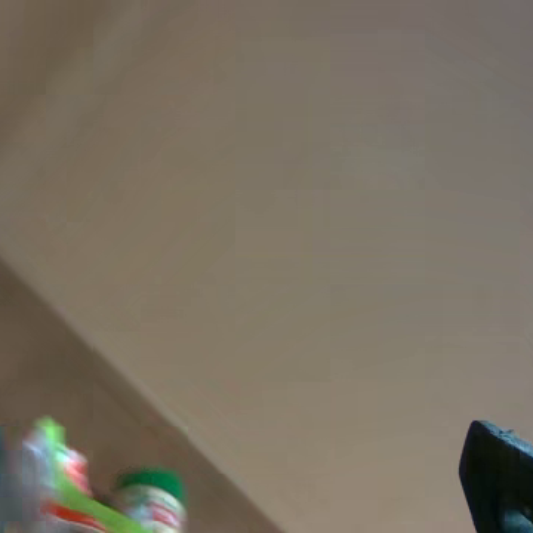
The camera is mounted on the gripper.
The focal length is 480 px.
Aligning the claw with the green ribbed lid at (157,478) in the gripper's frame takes 7 cm left and 30 cm down.
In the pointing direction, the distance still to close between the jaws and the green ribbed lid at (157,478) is 25 cm.
